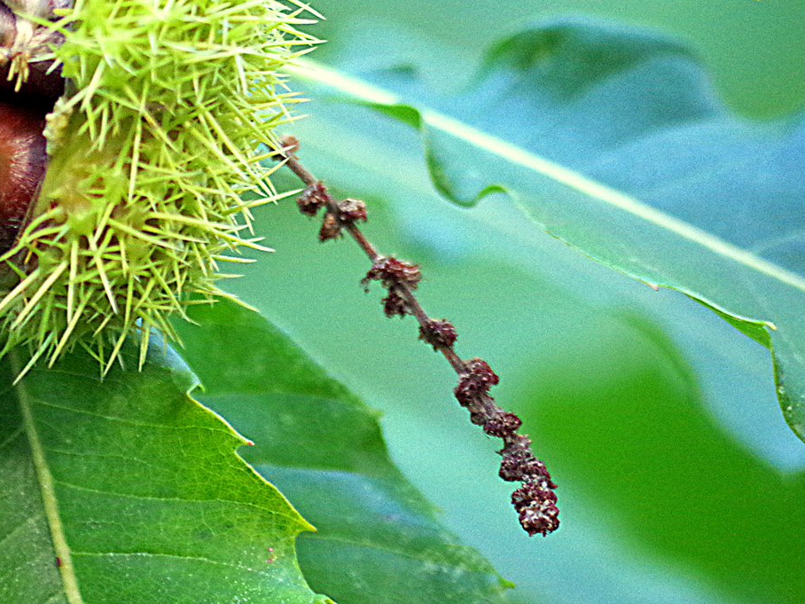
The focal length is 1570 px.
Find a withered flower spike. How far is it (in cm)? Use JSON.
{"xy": [442, 341], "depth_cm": 17.3}
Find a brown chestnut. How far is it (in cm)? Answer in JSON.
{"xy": [13, 22], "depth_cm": 16.3}
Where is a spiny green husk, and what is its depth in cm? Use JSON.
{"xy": [123, 37], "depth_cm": 15.6}
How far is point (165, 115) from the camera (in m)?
0.163
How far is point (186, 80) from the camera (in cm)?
16.1
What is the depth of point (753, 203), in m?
0.225
